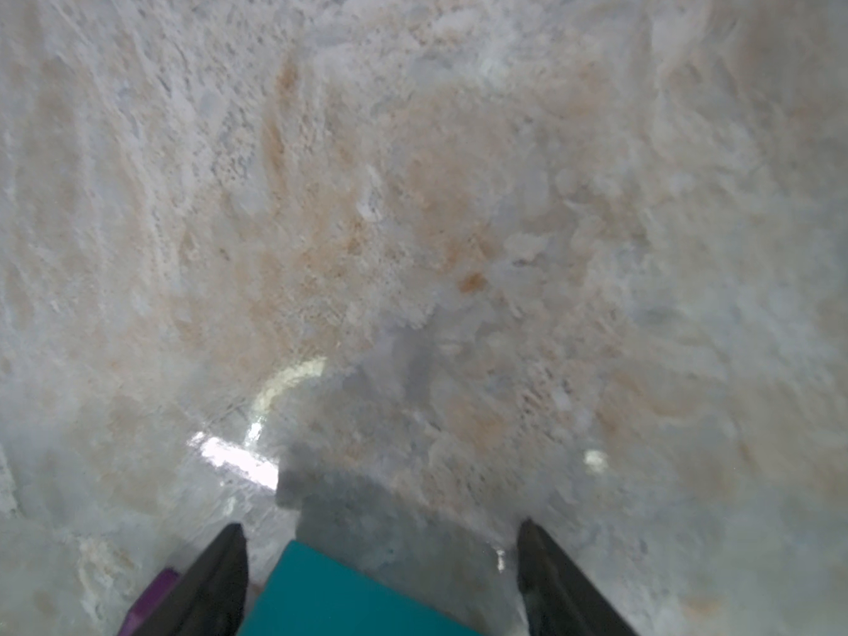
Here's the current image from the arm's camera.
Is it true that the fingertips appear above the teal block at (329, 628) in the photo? yes
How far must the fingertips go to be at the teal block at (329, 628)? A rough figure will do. 2 cm
